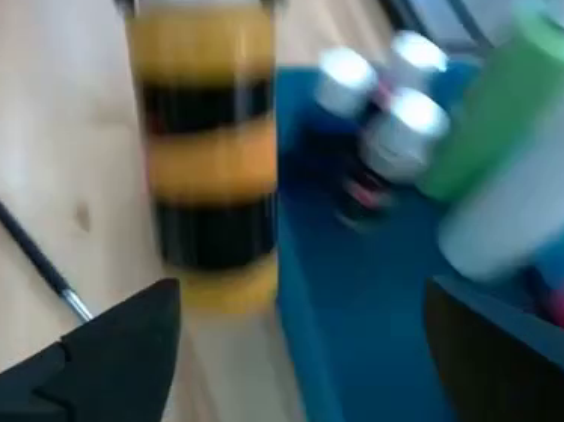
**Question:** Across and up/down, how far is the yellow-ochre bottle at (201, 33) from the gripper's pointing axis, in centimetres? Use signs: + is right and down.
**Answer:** (-2.3, -5.6)

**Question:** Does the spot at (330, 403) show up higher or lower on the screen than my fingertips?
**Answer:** lower

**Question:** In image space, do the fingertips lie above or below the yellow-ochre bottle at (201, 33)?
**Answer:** below

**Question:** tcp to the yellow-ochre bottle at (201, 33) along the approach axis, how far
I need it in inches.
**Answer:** 0.2

